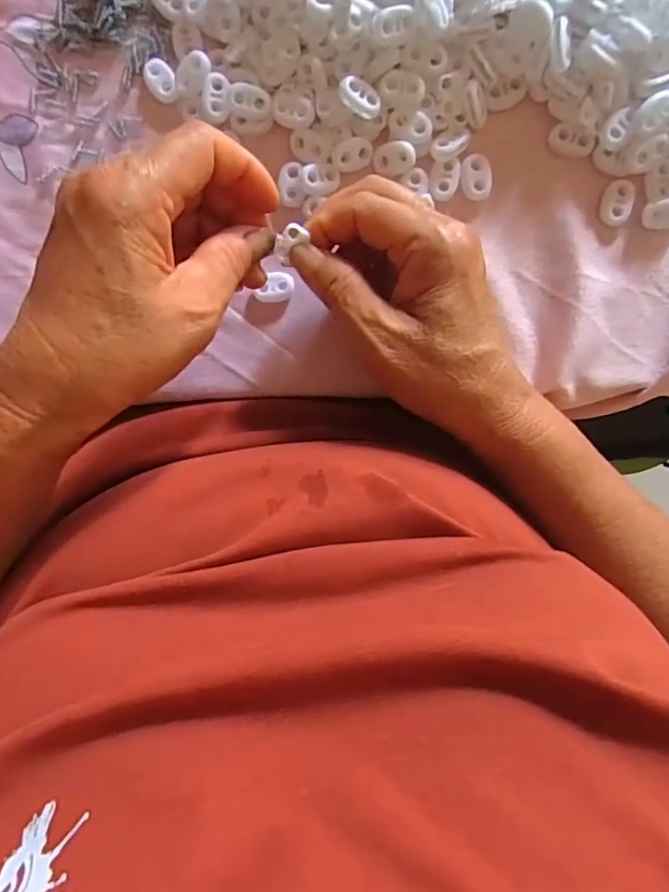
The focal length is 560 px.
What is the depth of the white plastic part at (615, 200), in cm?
28.3
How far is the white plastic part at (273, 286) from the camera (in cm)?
29.9
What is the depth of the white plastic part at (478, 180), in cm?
28.8
